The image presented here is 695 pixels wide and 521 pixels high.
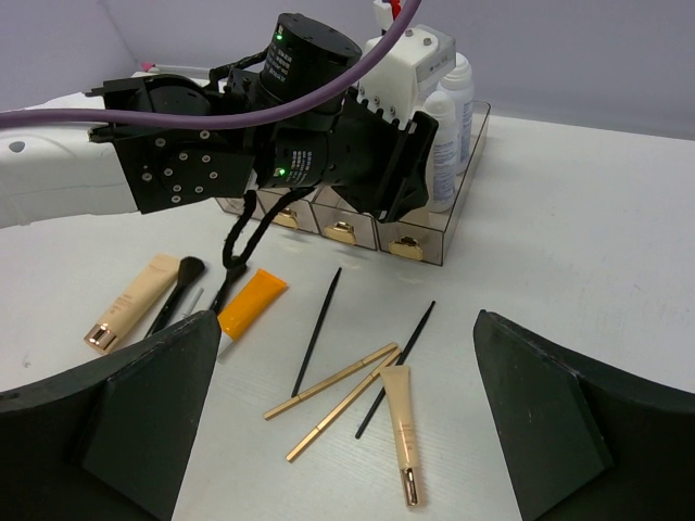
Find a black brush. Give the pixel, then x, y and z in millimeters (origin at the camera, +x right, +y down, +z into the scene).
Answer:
(179, 287), at (-203, 35, 530)

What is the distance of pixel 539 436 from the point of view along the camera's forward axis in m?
0.097

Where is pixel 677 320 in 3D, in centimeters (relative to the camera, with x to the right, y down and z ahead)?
(32.6, 6.0, 41.3)

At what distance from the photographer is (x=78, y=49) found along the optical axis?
31.15 inches

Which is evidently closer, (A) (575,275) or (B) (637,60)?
(A) (575,275)

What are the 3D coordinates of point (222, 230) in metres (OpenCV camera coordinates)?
(-0.166, -0.039, 0.584)

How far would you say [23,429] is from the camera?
6.1cm

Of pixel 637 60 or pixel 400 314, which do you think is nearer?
pixel 400 314

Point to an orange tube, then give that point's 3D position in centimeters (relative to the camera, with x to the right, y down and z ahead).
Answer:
(252, 303), at (-10.5, 5.1, 49.2)

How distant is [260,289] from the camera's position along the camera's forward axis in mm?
506

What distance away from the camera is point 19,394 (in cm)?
7.6

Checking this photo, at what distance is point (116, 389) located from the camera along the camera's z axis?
8.5cm

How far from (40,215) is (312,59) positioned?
0.180 meters

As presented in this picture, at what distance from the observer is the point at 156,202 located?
0.262 m

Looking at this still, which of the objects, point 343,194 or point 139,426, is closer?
point 139,426

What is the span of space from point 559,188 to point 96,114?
0.502 m

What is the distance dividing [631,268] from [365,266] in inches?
11.32

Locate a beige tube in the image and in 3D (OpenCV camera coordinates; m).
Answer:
(401, 429), at (0.052, 0.155, 0.388)

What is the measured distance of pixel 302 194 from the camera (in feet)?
1.259

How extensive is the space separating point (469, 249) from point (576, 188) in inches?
6.32
